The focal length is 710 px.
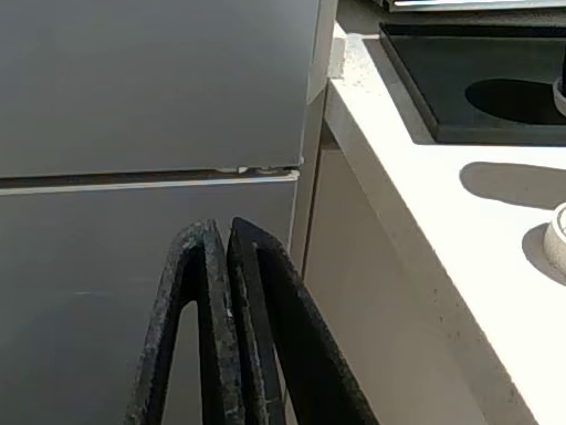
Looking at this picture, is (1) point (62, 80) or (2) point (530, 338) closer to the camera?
(2) point (530, 338)

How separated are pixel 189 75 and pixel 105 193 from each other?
12.3 cm

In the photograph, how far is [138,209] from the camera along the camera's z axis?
1.995 ft

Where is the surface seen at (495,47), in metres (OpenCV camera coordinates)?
(0.197, -0.155, 0.732)

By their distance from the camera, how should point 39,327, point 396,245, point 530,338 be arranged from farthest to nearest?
point 39,327 → point 396,245 → point 530,338

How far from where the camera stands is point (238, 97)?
57.2cm

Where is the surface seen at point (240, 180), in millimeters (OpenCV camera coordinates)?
(-37, -27, 616)

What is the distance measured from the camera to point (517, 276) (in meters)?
0.45

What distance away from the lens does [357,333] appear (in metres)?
0.85

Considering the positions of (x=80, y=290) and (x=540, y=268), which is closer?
(x=540, y=268)

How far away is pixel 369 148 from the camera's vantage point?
0.57 metres

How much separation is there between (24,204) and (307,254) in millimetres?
304

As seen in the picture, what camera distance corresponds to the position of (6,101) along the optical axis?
0.53 metres

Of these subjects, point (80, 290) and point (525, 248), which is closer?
point (525, 248)

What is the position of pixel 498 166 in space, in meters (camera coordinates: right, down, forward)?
(0.153, -0.032, 0.557)

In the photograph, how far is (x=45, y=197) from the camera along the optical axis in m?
0.58

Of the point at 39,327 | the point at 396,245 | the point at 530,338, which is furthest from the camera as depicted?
the point at 39,327

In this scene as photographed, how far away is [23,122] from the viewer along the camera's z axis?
1.782ft

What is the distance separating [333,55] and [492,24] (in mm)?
188

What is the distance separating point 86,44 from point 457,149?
288mm

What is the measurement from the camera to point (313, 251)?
76.8cm

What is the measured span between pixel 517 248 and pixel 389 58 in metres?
0.30

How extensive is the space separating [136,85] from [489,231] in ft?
0.89
